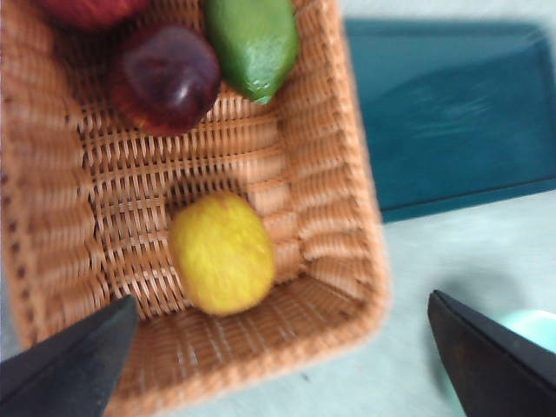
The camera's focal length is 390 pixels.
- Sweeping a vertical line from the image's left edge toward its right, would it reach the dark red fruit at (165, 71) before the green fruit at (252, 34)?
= yes
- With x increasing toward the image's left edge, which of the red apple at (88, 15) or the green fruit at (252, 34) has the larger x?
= the red apple
